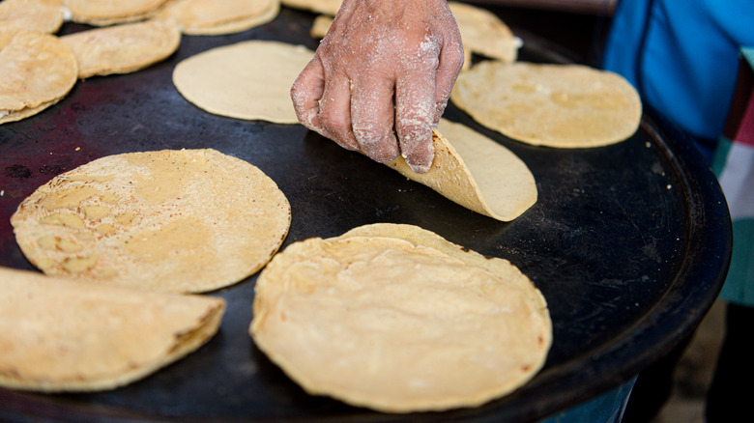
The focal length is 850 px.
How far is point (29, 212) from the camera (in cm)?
48.0
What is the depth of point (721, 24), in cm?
63.3
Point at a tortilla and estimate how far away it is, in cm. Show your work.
Position in the image: (400, 320)
Edges: (255, 302), (551, 337)
Apparent size = sqrt((551 - 255)^2 + (337 - 302)^2) = 298 px
Actual size ≈ 15.0 cm
Distance from the camera = focal length * actual size / apparent size = 850 * 15.0 / 298 = 42.8 cm
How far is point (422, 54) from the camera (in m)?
0.479
